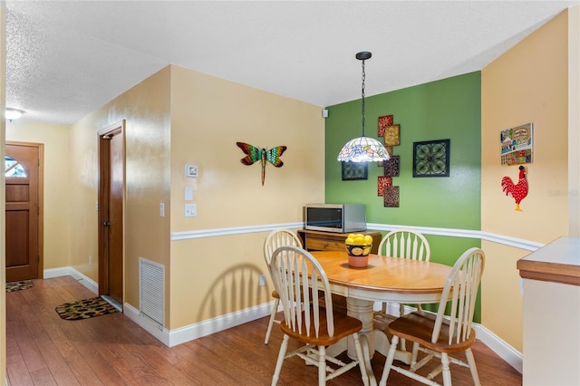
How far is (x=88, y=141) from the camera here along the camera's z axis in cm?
430

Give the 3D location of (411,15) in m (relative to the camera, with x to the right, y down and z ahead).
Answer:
(0.73, -1.06, 1.96)

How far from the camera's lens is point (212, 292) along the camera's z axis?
115 inches

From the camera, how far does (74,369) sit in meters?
2.33

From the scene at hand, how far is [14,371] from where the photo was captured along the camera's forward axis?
7.52ft

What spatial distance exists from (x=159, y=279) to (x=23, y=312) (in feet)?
6.05

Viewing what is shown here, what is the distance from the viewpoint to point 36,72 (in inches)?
112

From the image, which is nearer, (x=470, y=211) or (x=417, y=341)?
(x=417, y=341)

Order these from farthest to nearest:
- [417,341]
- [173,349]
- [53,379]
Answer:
[173,349] > [53,379] > [417,341]

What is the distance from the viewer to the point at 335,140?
3947 mm

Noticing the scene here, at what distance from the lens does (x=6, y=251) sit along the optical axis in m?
4.47

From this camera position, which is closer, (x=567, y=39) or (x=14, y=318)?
(x=567, y=39)

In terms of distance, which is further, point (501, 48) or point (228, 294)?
point (228, 294)

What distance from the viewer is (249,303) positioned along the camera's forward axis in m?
3.22

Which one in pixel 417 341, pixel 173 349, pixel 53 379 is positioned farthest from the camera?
pixel 173 349

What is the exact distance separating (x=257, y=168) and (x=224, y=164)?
40 cm

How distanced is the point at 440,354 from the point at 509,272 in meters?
1.07

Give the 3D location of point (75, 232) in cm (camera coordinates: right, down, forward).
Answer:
(-314, 58, 479)

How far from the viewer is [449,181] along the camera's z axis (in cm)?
301

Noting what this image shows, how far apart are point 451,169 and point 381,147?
999 mm

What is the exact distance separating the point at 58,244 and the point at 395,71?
527 cm

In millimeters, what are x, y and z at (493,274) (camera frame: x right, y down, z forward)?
(1624, 648, 2609)

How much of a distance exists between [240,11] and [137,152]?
6.12 ft
